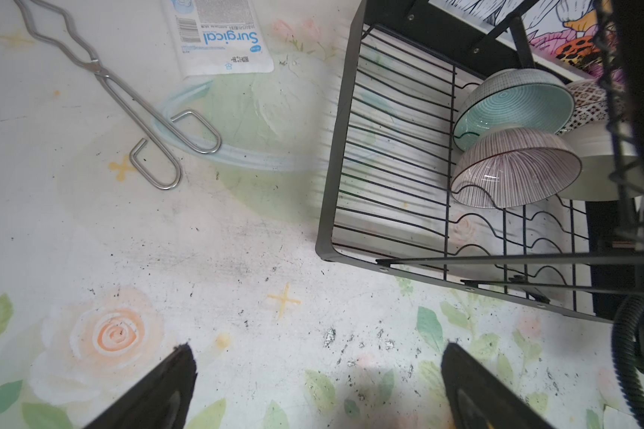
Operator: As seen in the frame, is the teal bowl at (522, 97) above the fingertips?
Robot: Yes.
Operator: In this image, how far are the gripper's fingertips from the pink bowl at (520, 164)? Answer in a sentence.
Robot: Measured from the fingertips, the pink bowl at (520, 164) is 33.3 cm away.
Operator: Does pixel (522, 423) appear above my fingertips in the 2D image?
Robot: No.
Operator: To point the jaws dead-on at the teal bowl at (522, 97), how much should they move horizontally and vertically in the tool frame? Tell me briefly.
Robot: Go 24.1 cm to the right and 7.2 cm up.
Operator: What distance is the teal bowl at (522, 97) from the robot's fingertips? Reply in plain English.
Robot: Distance from the fingertips to the teal bowl at (522, 97): 36.1 cm.
